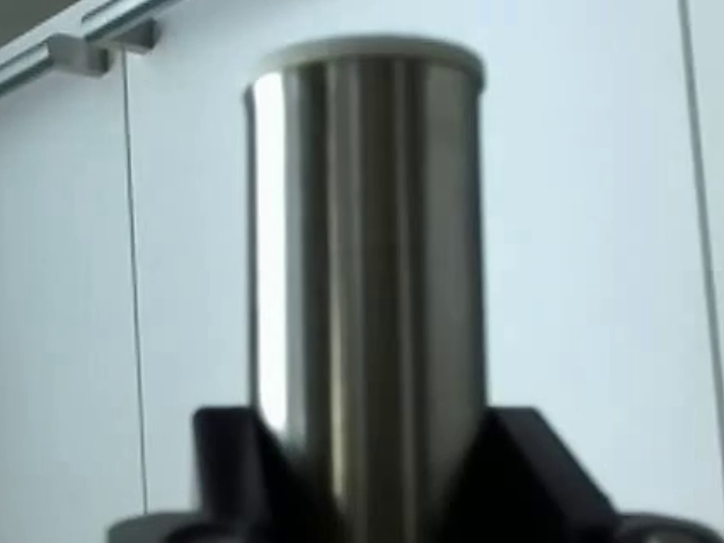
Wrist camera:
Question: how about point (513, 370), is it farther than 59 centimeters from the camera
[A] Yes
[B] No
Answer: B

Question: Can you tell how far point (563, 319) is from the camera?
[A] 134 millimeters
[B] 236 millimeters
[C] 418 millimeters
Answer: C

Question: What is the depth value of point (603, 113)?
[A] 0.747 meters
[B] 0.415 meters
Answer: B

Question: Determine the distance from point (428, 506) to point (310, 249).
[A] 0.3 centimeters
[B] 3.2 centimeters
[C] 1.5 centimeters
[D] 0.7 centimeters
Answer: B

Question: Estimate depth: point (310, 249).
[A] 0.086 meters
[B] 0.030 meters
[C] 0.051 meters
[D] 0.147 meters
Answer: D

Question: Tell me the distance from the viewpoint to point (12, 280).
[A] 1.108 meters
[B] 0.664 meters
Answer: B

